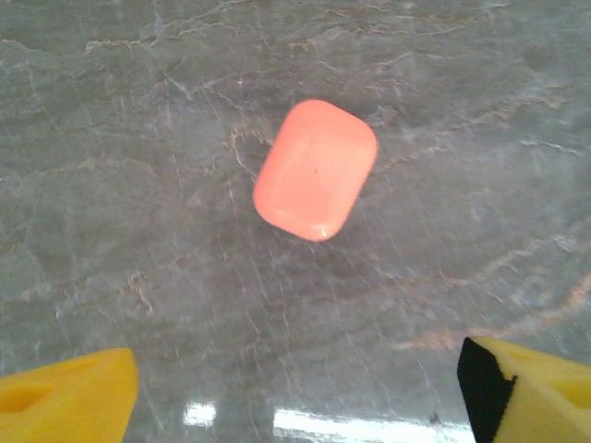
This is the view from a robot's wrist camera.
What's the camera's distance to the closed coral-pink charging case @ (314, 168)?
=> 6.3 in
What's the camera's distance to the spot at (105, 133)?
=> 7.0 in
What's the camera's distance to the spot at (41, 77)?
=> 6.9 in
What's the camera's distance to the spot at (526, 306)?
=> 7.3 in
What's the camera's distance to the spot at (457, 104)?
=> 6.9 in
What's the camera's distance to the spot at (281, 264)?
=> 7.2 in
